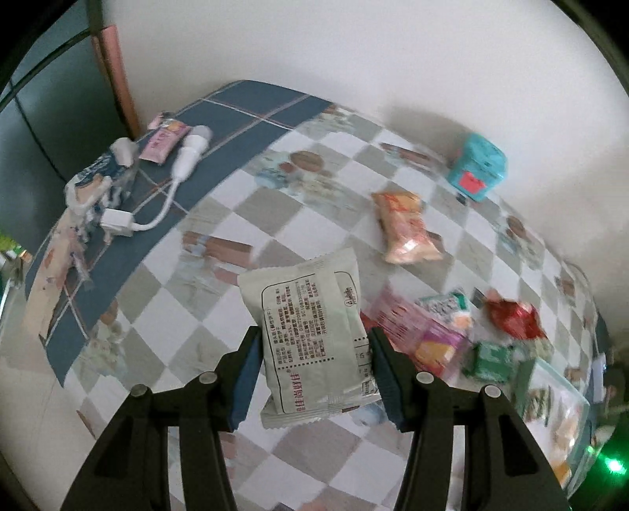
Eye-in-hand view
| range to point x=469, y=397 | 62 mm |
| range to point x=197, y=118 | 375 mm |
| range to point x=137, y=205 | 277 mm |
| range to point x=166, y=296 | 232 mm |
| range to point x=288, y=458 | 178 mm |
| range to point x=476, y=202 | 339 mm |
